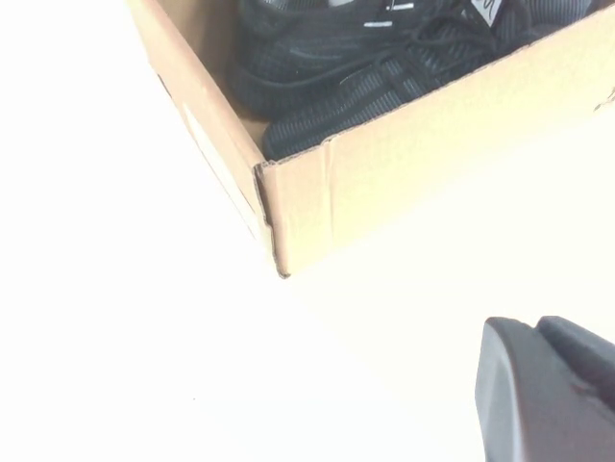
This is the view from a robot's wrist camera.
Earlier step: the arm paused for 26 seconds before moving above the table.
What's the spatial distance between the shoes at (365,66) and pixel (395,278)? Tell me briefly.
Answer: Measured in 3D, the distance from the shoes at (365,66) to pixel (395,278) is 15.7 centimeters.
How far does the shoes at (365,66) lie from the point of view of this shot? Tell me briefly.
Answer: From the lens, the shoes at (365,66) is about 42.5 centimeters away.
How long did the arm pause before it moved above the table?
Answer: 26 seconds
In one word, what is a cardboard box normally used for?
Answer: Storage
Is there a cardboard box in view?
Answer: Yes, there is
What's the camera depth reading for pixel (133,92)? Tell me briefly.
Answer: Seen from the camera, pixel (133,92) lies at a depth of 50.5 centimeters.
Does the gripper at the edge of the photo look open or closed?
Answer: It looks closed
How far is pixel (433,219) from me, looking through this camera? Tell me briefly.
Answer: The distance between the lens and pixel (433,219) is 41.1 centimeters.
